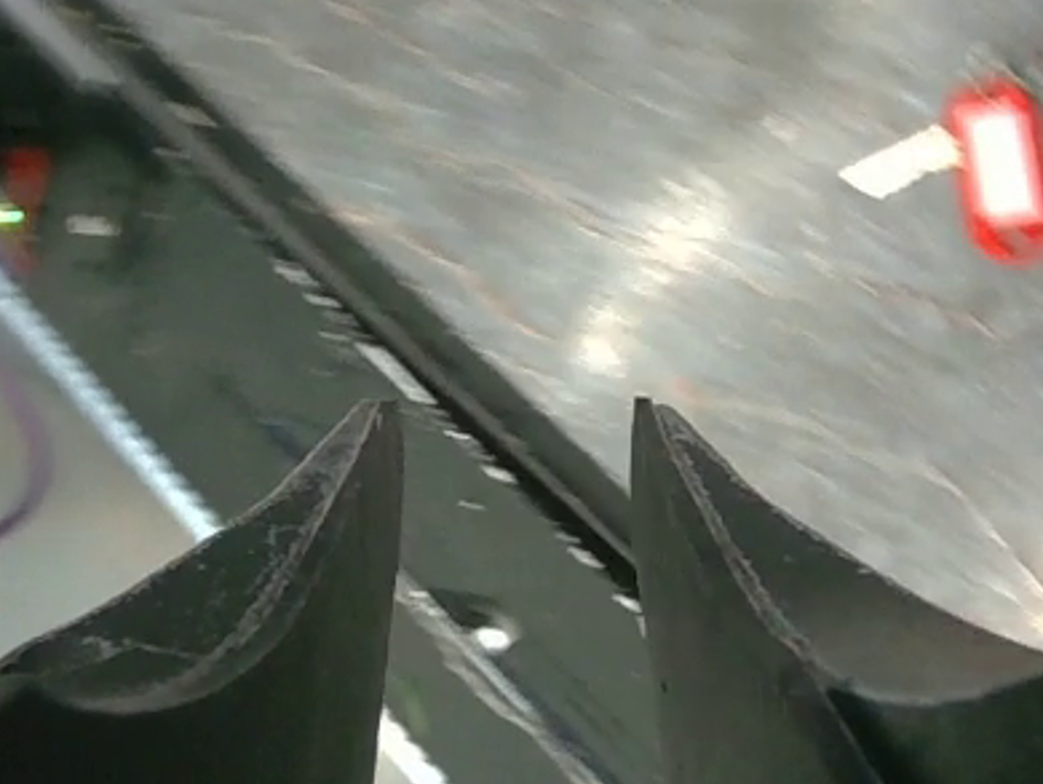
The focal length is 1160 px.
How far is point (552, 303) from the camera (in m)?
0.387
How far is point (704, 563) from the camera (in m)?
0.094
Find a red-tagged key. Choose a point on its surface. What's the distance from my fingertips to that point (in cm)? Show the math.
Where the fingertips would meet: pixel (514, 431), depth ≈ 14.9 cm
Red-tagged key: pixel (996, 119), depth ≈ 30.5 cm
Forward = object depth - fingertip depth = 30.5 - 14.9 = 15.6 cm
Right of the fingertips ≈ 12.6 cm
Down from the fingertips ≈ -6.4 cm
Distance = sqrt(forward^2 + right^2 + down^2) = sqrt(15.6^2 + 12.6^2 + (-6.4)^2) = 21.0 cm
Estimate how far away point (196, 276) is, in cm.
46.6
